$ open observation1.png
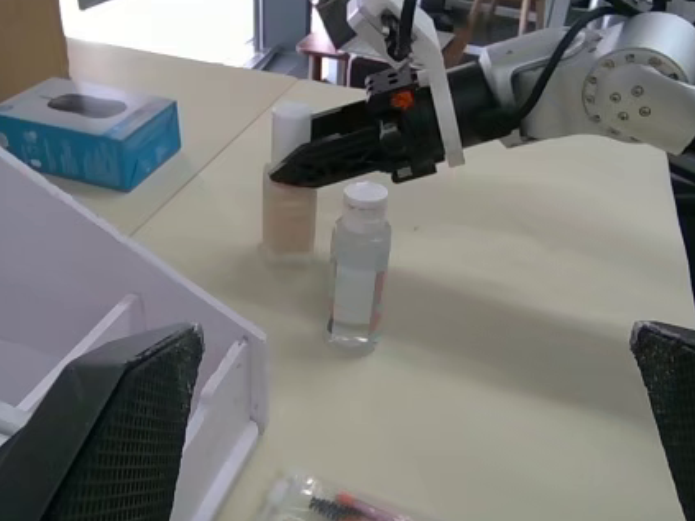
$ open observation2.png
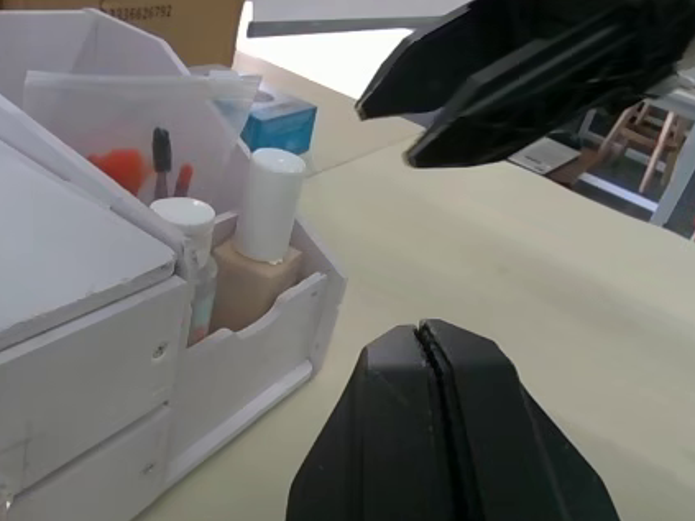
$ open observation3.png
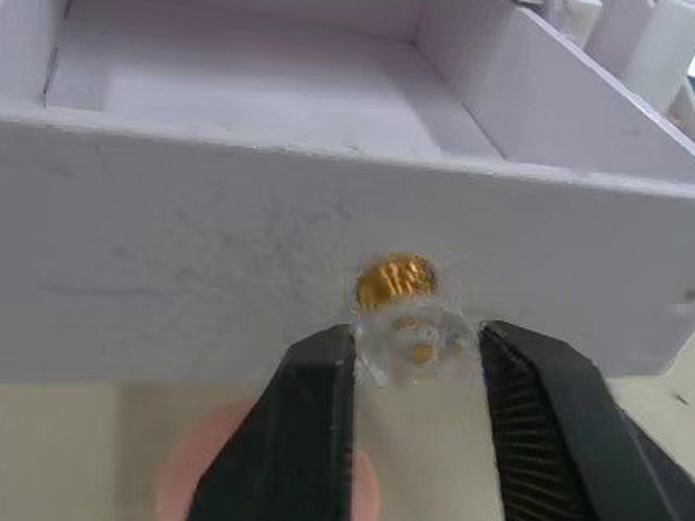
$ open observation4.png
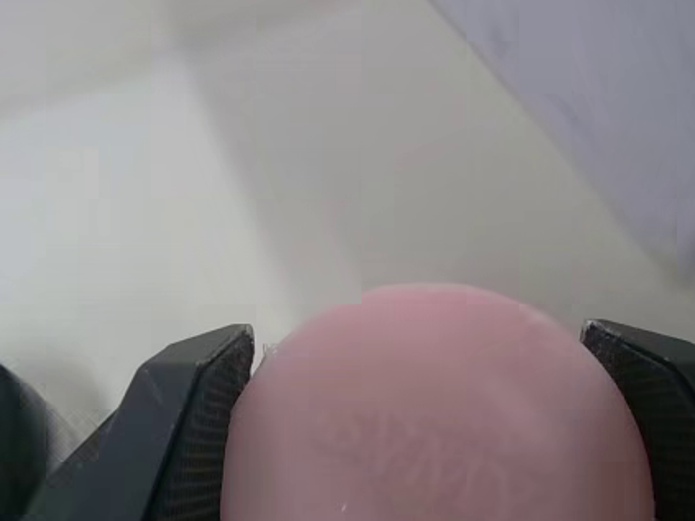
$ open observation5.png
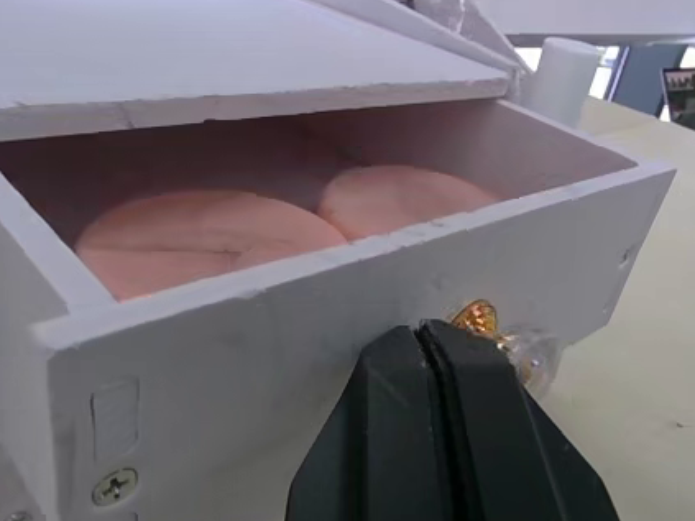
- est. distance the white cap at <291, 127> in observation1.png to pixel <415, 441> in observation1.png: 7.7 in.
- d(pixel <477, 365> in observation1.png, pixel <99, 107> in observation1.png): 14.1 in.
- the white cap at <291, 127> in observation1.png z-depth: 15.3 in.
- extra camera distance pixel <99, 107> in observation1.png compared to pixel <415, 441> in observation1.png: 7.4 in.
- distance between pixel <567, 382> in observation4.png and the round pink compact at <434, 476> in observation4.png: 0.8 in.
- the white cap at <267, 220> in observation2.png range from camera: 11.0 in.
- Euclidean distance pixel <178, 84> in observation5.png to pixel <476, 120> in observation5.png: 3.6 in.
